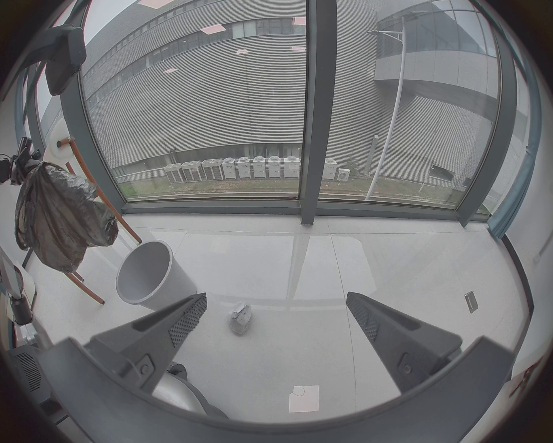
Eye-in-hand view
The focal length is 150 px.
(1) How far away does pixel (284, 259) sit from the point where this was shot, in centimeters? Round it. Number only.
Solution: 63
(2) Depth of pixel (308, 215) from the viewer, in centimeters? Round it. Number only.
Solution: 74
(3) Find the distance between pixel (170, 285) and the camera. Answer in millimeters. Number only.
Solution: 351
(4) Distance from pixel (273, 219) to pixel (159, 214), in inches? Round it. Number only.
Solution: 31
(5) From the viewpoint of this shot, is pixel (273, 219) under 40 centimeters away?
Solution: no
